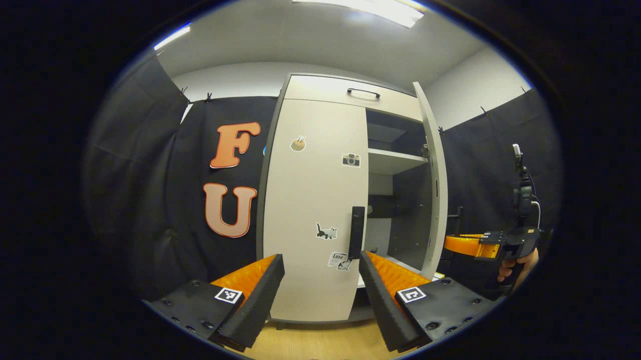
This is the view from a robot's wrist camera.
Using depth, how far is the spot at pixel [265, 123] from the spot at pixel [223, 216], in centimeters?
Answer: 67 cm
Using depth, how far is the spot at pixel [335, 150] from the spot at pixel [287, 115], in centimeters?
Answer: 18 cm
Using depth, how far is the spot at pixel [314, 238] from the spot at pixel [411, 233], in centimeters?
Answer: 40 cm
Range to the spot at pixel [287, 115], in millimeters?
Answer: 407 mm
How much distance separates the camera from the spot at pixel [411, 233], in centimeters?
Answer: 51 cm
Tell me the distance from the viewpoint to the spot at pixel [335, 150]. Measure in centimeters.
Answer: 40 cm
